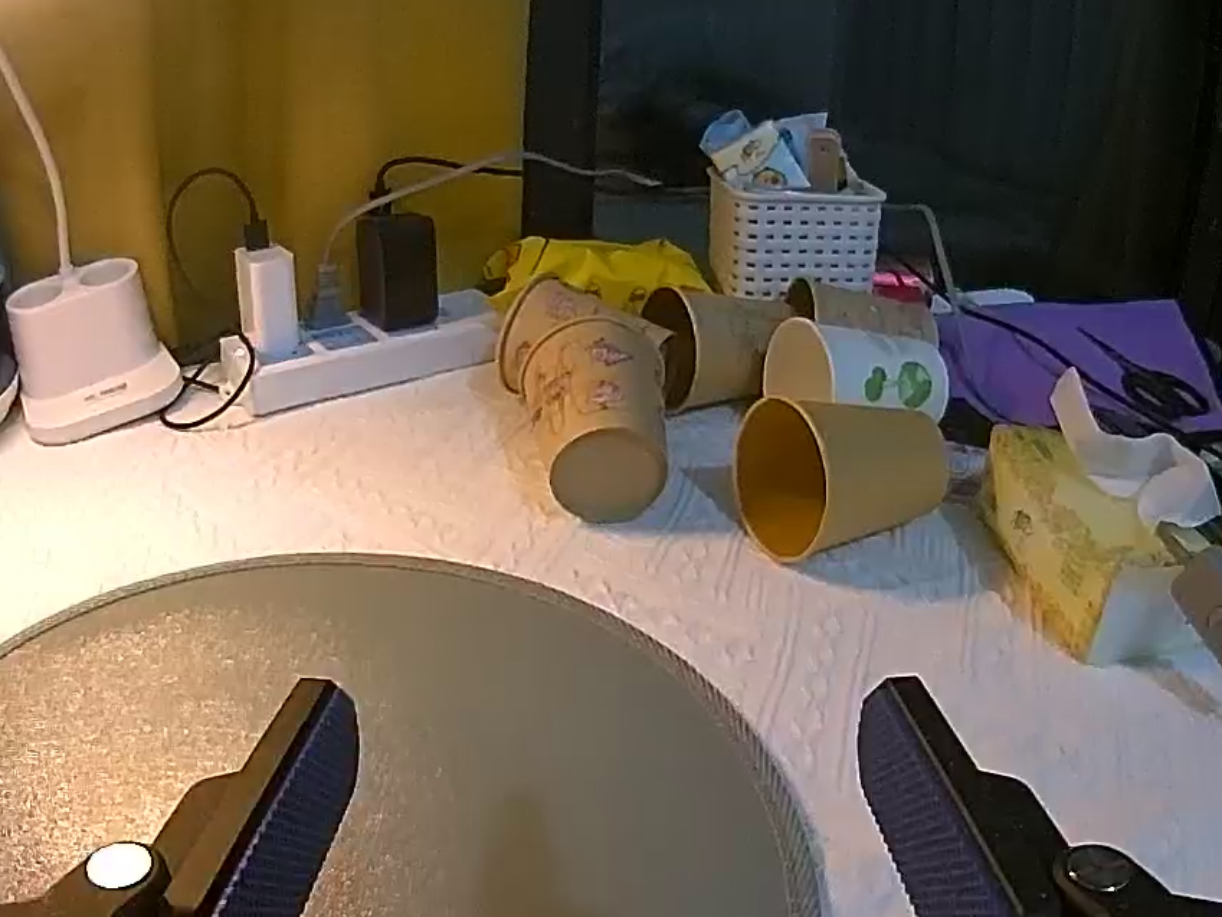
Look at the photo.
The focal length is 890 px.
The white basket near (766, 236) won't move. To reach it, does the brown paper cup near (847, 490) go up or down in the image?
up

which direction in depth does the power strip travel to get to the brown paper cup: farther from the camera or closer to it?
closer

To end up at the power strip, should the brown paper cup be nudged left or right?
left

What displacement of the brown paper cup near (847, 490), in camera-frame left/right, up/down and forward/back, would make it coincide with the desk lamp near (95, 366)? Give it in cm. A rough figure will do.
left 41 centimeters; up 7 centimeters; forward 13 centimeters

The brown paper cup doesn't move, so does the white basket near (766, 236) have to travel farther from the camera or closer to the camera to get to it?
closer

